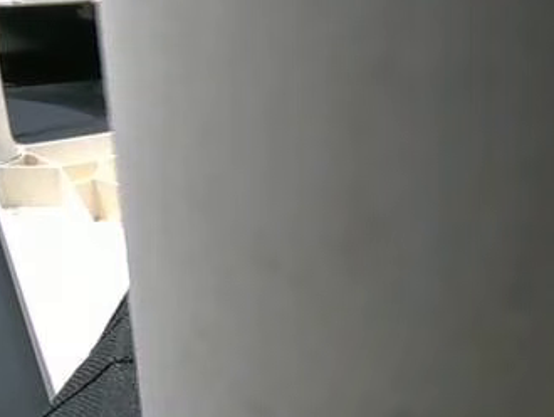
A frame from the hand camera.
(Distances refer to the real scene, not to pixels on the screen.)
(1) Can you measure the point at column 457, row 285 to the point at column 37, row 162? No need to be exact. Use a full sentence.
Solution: Between the point at column 457, row 285 and the point at column 37, row 162, the distance is 51 centimetres.
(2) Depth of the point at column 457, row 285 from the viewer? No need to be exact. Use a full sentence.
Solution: Relative to the camera, the point at column 457, row 285 sits at a depth of 5 centimetres.
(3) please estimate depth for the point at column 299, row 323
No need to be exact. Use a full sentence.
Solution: The range from the camera to the point at column 299, row 323 is 5 centimetres.
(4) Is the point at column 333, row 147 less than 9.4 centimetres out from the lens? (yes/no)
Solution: yes
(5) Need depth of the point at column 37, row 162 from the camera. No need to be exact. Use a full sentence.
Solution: Relative to the camera, the point at column 37, row 162 sits at a depth of 52 centimetres.
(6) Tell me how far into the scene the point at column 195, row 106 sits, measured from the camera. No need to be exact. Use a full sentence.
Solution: The estimated depth of the point at column 195, row 106 from the camera is 5 centimetres.
